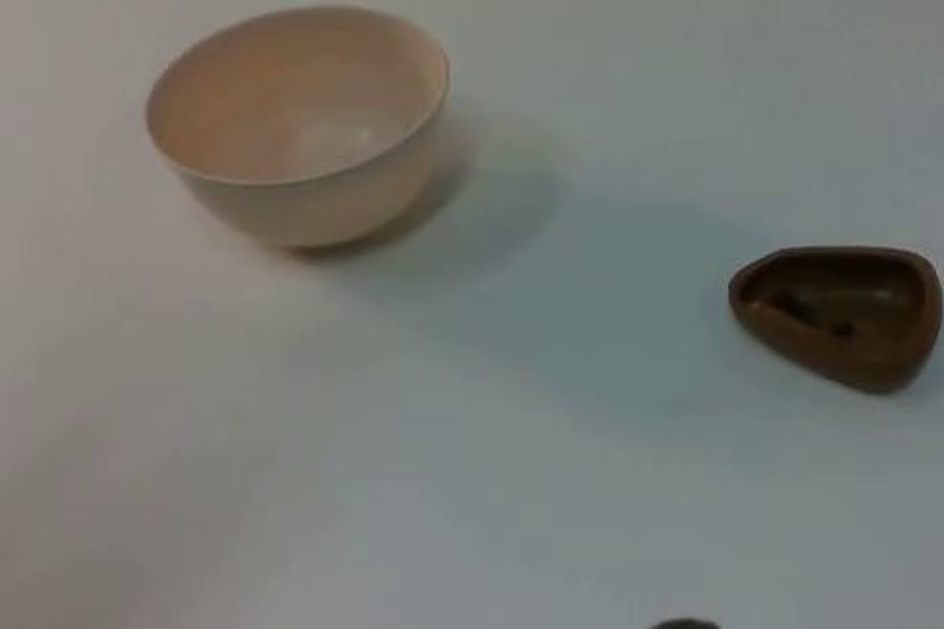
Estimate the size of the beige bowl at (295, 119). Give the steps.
True span ≈ 13.6 cm
Opposite edges: (148, 127), (438, 127)
Span in pixels = 438 − 148 = 290 px
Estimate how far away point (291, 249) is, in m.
0.587
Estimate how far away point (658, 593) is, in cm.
44.5
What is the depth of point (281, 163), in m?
0.620
